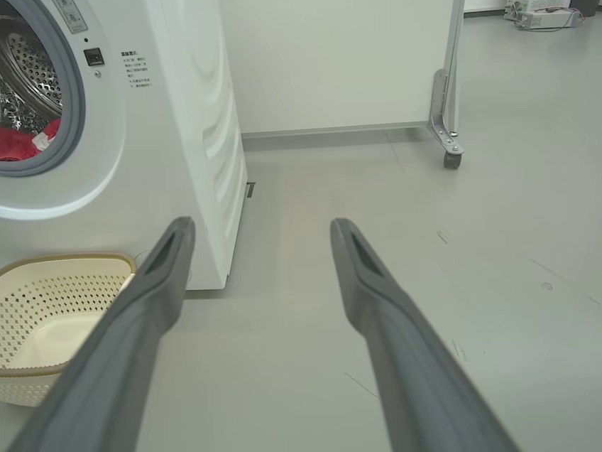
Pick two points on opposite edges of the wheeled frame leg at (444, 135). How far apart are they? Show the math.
Real span ≈ 25.9 cm
Endpoints: (433, 79), (451, 169)
Span in the image = √((451 − 433)² + (169 − 79)²) = 92 px
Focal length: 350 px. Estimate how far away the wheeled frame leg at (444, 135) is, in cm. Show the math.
Depth = focal length × real span / span in the image = 350 × 25.9 / 92 = 98.5 cm
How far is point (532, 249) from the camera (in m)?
0.690
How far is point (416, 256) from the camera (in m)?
0.719
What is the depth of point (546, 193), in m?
0.822
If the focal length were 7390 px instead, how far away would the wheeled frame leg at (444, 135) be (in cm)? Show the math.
Depth = focal length × real span / span in the image = 7390 × 25.9 / 92 = 2080.4 cm
